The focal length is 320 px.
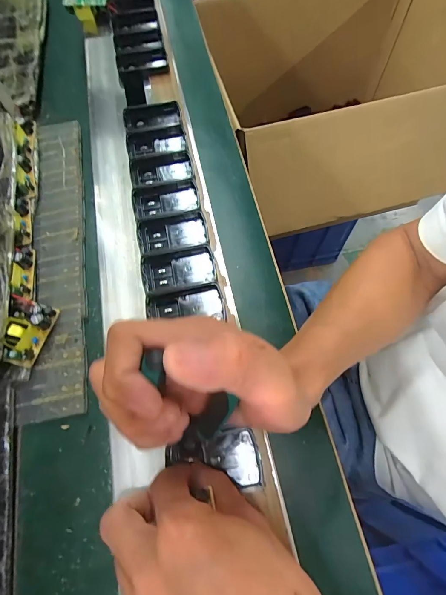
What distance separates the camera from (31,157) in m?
0.410

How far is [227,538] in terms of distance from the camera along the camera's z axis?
0.155 metres

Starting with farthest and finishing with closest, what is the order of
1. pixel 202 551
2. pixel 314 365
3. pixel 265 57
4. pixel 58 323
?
pixel 265 57, pixel 58 323, pixel 314 365, pixel 202 551

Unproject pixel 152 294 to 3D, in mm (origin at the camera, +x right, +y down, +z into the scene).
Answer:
(-65, -2, 292)

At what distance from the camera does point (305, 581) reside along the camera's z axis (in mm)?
153

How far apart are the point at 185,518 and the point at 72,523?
19.1cm

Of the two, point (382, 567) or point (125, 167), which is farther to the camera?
point (382, 567)

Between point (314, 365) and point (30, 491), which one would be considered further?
point (30, 491)

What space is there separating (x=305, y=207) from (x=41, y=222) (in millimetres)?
441

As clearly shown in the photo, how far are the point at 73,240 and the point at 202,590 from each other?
0.354 m

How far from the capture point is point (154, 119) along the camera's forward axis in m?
0.389

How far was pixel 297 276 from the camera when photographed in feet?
3.960

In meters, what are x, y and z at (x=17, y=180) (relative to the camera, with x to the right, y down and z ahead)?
(-0.246, -0.140, 0.375)

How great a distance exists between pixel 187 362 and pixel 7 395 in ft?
0.878

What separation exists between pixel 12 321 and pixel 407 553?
2.317ft

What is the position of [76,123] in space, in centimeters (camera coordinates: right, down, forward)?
(-20.3, -24.3, 43.6)

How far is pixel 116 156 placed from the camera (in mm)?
362

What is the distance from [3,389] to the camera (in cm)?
30.3

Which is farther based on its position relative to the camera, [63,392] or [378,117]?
[378,117]

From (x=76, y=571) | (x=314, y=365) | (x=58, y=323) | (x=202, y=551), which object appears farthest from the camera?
(x=58, y=323)

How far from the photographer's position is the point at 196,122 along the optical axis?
0.465 meters

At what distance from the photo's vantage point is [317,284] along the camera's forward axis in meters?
0.533

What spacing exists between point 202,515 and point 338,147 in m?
0.558
